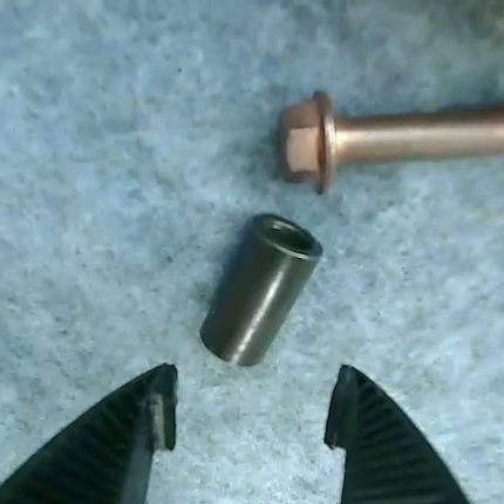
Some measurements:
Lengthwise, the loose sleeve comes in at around forty millimetres.
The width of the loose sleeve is nineteen millimetres.
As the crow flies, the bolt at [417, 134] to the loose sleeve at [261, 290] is forty-eight millimetres.
